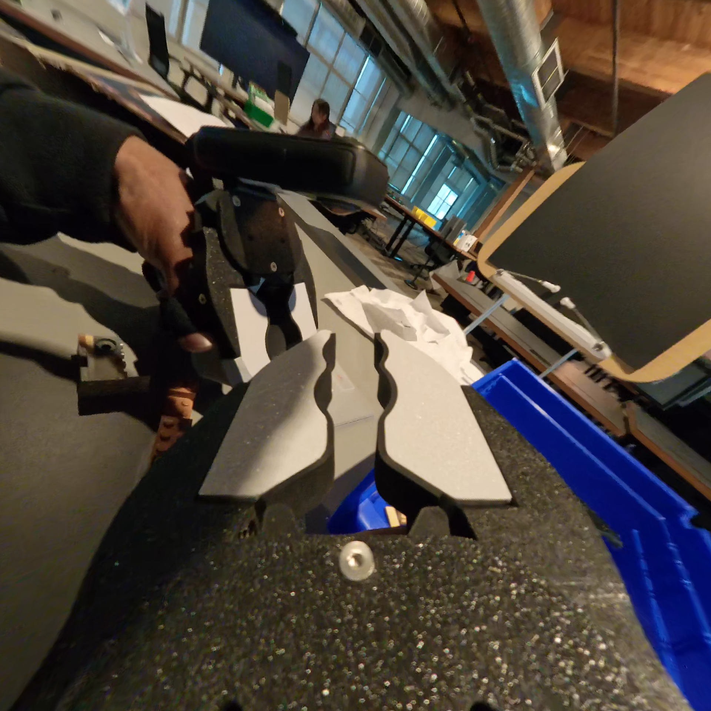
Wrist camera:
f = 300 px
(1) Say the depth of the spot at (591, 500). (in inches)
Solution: The camera is 12.8 inches from the spot at (591, 500).
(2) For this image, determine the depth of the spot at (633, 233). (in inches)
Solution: I'd say 17.4 inches.
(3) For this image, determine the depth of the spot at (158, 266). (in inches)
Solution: About 7.2 inches from the camera.
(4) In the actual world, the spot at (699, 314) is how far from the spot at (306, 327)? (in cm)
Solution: They're about 50.5 centimeters apart.
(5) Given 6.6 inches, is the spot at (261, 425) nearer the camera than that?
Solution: Yes.
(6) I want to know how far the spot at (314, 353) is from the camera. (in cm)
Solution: I'd estimate 10.8 centimeters.
